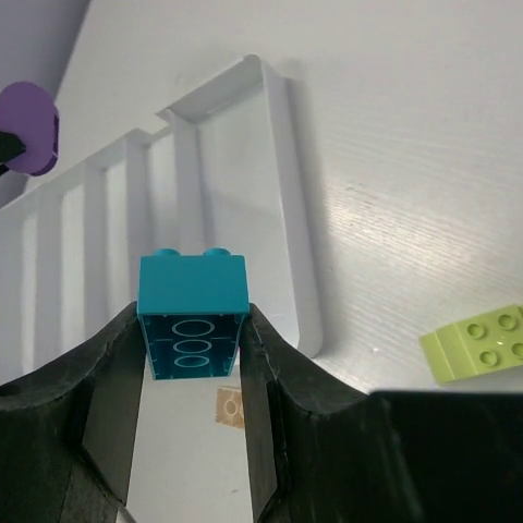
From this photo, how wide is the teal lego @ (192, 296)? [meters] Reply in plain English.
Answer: To fit around the teal lego @ (192, 296), the fingers should spread 0.032 meters.
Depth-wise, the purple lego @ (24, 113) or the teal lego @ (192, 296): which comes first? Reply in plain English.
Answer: Between the purple lego @ (24, 113) and the teal lego @ (192, 296), the one more in the foreground is the teal lego.
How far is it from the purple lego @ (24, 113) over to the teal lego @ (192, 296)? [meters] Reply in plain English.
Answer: The distance of the purple lego @ (24, 113) from the teal lego @ (192, 296) is about 0.234 meters.
